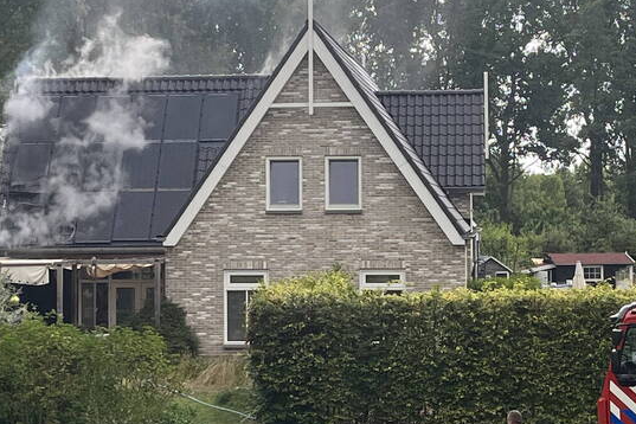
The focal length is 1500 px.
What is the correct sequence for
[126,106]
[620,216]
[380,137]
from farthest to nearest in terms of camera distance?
[620,216] → [126,106] → [380,137]

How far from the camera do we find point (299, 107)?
36.2 metres

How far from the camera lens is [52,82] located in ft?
140

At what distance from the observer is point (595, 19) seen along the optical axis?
7544 cm

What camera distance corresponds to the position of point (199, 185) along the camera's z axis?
36.7 metres

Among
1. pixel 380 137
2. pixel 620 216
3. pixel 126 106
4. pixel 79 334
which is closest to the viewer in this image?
pixel 79 334

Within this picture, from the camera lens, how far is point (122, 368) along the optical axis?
23.3m

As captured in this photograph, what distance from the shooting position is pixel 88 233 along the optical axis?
3967 centimetres

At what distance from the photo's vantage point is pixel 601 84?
251 feet

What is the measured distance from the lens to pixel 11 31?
213ft

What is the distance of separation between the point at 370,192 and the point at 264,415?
31.0 ft

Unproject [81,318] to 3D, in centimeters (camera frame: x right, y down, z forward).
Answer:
(-627, 280, 3989)

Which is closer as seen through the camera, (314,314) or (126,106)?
(314,314)

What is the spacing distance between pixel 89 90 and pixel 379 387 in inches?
718

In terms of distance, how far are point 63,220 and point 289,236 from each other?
6946 mm

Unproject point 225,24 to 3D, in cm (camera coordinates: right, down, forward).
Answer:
(-491, -997, 7942)

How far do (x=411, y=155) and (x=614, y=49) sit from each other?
42.3m

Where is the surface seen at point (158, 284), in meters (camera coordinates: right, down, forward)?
(-3.93, 1.79, 37.01)

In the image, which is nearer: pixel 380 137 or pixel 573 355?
pixel 573 355

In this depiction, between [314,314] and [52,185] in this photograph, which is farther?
[52,185]

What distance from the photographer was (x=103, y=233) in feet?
130

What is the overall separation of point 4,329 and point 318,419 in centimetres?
661

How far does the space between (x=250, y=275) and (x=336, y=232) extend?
7.77 feet
